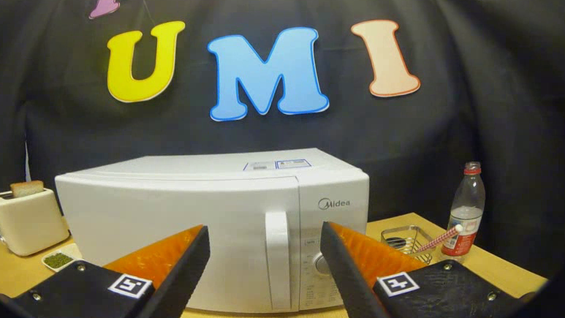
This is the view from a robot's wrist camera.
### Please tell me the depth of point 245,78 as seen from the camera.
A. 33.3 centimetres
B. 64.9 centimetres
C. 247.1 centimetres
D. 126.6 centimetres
B

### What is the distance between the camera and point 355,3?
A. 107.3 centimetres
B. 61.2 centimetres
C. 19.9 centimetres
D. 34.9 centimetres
B

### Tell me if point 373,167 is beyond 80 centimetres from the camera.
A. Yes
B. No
B

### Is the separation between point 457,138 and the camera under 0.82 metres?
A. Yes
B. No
A

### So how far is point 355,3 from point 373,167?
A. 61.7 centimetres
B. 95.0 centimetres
A

